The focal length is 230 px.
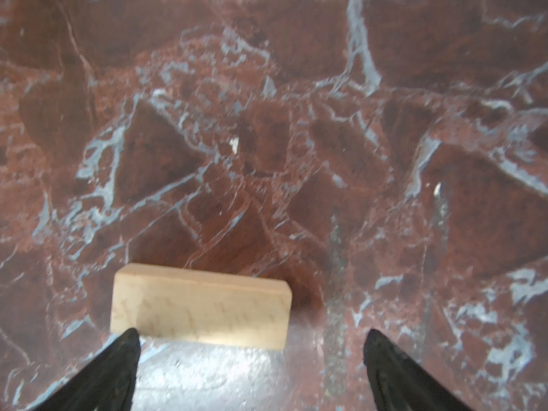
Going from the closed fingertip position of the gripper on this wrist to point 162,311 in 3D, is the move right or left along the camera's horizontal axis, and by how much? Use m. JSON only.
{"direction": "left", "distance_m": 0.036}

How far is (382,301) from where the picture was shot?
125mm

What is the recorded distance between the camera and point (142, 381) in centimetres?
10.8

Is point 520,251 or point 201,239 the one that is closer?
point 201,239

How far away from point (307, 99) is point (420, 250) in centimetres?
9.1

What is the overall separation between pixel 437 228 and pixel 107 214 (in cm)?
16.2

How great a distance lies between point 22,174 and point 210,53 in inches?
3.96

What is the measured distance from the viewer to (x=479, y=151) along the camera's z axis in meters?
0.13

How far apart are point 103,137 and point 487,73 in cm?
18.7

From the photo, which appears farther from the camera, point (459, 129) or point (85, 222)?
point (459, 129)

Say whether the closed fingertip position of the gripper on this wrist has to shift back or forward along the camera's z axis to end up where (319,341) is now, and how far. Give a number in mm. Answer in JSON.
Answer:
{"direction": "forward", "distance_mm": 28}

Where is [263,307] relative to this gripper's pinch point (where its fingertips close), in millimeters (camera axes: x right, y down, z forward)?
(6, -10, 7)

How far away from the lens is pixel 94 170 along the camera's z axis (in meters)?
0.10

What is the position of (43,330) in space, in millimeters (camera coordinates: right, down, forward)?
(-110, 56, 99)

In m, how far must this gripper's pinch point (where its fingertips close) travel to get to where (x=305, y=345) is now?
0.04

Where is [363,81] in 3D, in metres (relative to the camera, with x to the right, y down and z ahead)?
(0.042, -0.056, 0.117)

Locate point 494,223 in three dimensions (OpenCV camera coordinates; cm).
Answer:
(11.2, 0.9, 13.2)

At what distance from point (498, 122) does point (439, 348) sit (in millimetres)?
112

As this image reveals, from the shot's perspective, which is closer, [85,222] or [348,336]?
[85,222]

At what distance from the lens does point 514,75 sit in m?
0.13

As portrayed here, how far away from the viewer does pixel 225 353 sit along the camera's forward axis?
0.11 metres

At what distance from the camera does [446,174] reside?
0.13 metres

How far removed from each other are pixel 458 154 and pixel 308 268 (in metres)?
0.09

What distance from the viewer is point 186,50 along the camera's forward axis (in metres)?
0.10

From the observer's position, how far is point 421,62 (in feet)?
0.40
